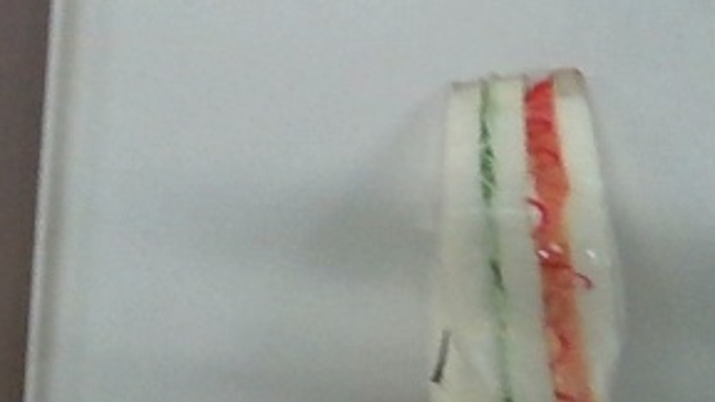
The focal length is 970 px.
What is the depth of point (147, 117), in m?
0.370
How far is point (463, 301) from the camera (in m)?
0.324
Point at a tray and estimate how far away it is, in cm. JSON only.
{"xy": [244, 177], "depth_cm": 37.1}
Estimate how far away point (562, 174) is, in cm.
32.4
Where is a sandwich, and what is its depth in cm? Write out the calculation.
Pixel: (522, 281)
Endpoints: (429, 290), (620, 288)
Span in pixels = sqrt((620 - 429)^2 + (290 - 288)^2) = 191 px
True span ≈ 6.4 cm
Distance from the camera = focal length * true span / span in pixels = 970 * 6.4 / 191 = 32.5 cm
